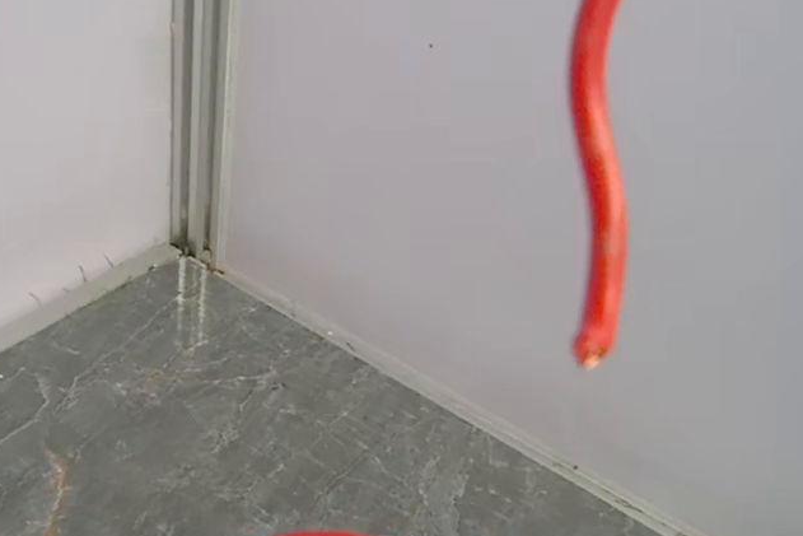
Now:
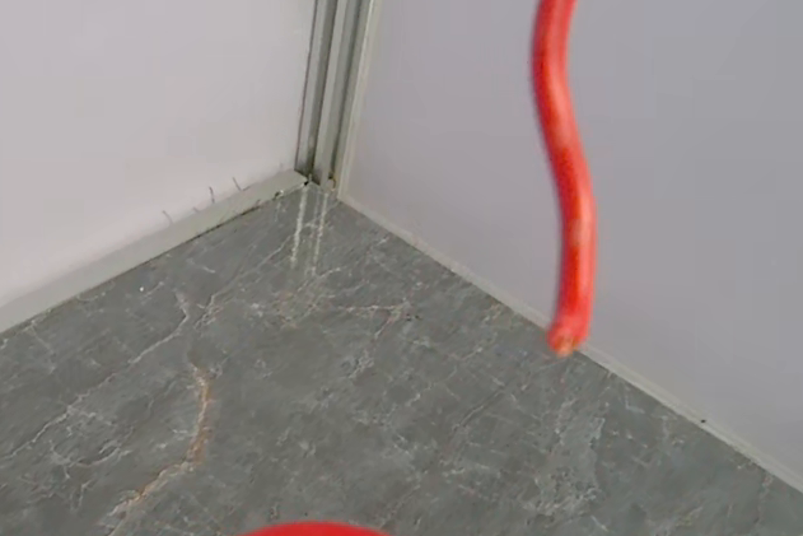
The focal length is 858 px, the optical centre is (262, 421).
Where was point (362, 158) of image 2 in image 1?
[234, 228]
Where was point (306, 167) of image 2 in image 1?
[179, 239]
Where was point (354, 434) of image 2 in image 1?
[214, 511]
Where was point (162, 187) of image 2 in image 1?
[26, 270]
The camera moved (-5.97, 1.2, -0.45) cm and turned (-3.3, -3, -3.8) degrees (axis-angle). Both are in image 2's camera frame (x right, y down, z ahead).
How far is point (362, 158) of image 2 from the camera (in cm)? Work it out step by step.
Same point in image 1: (234, 228)
Lens distortion: small, but non-square pixels can throw off triangulation
Estimated depth ≈ 72.9 cm
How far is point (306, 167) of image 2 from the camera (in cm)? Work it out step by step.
Same point in image 1: (179, 239)
Lens distortion: small, but non-square pixels can throw off triangulation
Estimated depth ≈ 74.8 cm
